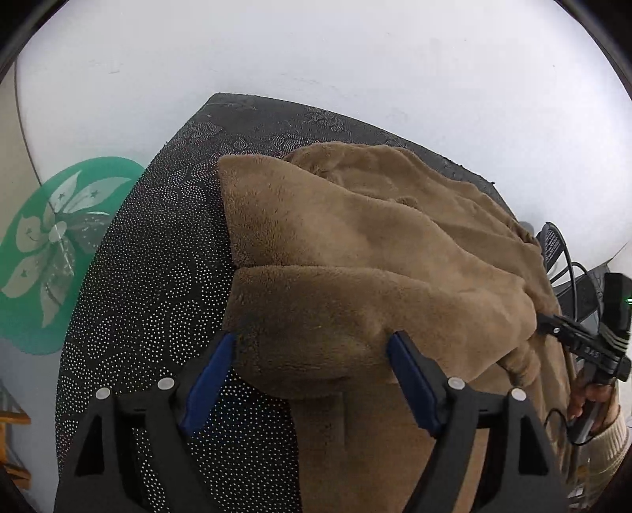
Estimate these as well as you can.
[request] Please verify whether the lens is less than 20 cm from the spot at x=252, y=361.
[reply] yes
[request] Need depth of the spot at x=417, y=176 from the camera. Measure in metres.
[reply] 0.283
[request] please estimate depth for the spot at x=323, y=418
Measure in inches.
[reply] 4.4
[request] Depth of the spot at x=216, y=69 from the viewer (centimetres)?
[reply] 31.3
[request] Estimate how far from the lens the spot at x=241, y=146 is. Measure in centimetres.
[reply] 24.2
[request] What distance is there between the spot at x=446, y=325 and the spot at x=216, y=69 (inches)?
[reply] 20.3
